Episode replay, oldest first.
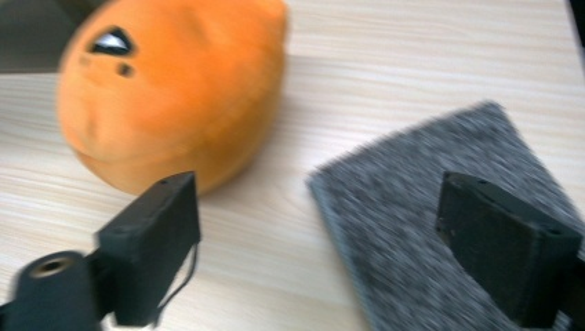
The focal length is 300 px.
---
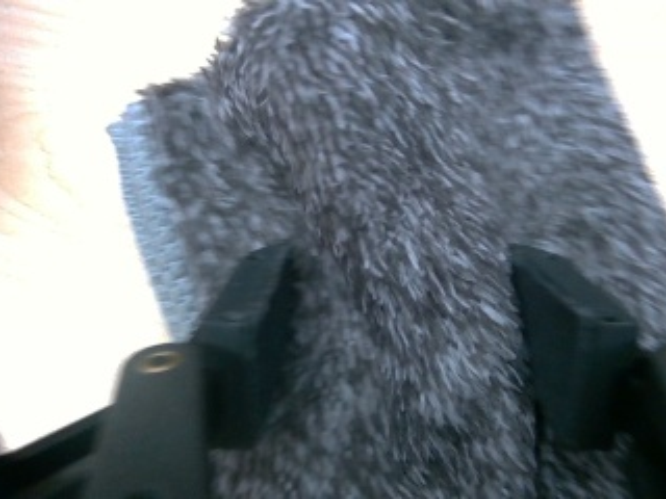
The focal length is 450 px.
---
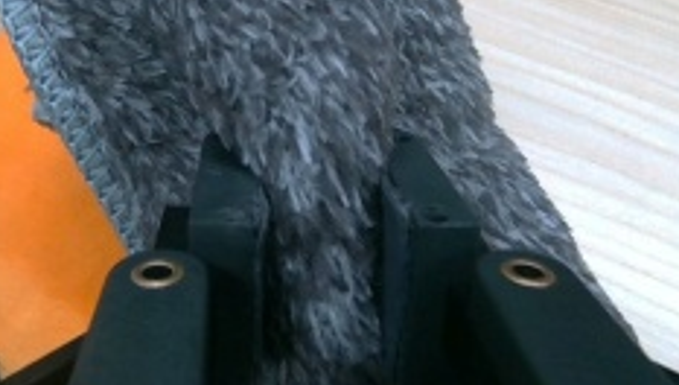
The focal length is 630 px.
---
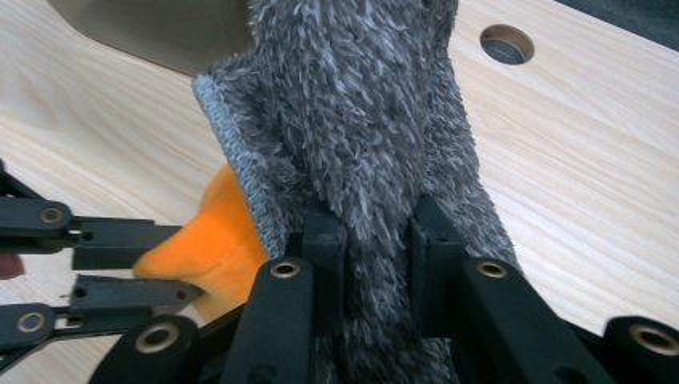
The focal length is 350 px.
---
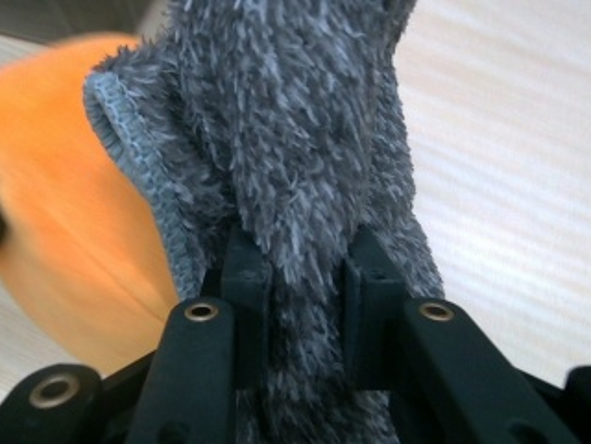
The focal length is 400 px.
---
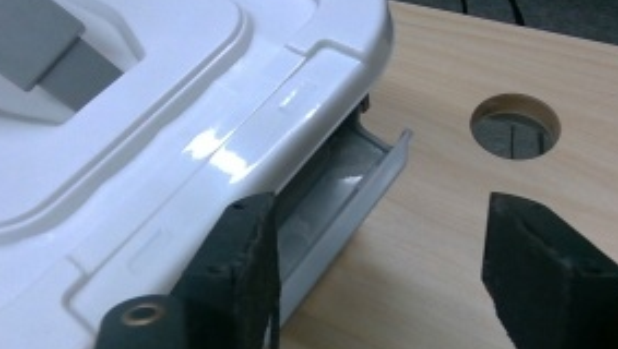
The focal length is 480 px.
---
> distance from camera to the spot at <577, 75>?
27.9 cm
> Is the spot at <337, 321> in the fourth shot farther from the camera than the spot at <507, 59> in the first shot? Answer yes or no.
no
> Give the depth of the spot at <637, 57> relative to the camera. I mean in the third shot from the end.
31.5 cm
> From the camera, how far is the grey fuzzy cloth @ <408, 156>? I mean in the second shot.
10.4 cm
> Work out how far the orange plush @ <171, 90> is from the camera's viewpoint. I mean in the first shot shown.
13.7 cm
